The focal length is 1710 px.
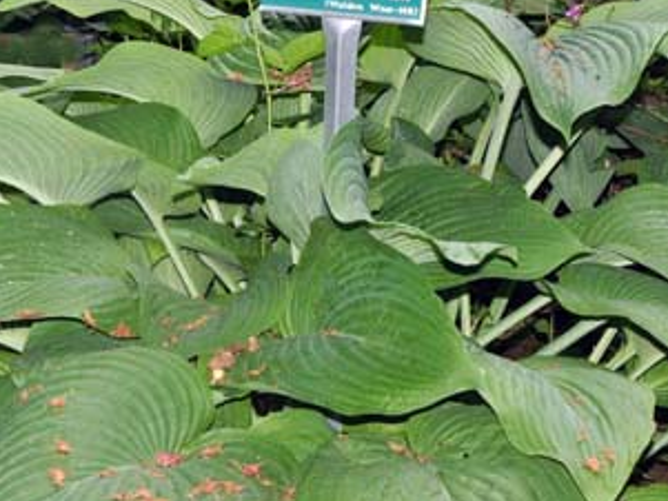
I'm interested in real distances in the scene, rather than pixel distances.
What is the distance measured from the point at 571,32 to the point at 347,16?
0.46 metres

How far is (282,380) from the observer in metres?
2.35

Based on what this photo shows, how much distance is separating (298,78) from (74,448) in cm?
100

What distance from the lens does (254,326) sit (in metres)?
2.51

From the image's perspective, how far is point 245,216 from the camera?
3125 mm

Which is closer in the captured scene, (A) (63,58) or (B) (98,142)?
(B) (98,142)

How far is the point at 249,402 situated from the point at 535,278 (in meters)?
0.48

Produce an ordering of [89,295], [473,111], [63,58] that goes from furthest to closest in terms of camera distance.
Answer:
1. [63,58]
2. [473,111]
3. [89,295]

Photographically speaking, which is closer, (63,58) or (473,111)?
(473,111)

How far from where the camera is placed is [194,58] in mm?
3036

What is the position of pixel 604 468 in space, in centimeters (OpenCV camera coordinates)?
(36, 29, 230)

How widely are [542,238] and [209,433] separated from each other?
580 millimetres

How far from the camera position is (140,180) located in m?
2.75

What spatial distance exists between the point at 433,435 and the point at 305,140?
476 millimetres

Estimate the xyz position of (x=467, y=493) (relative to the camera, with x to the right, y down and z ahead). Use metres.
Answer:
(0.18, 0.33, 2.31)

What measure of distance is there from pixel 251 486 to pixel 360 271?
0.36 metres

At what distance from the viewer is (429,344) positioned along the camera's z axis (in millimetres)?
2336

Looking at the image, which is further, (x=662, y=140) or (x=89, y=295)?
(x=662, y=140)

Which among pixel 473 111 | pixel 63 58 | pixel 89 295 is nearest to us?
pixel 89 295

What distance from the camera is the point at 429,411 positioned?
8.44 ft

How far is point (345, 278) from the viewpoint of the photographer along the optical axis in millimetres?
2467

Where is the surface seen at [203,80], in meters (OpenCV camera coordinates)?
(-0.23, -0.30, 3.02)

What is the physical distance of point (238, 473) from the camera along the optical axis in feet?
7.62
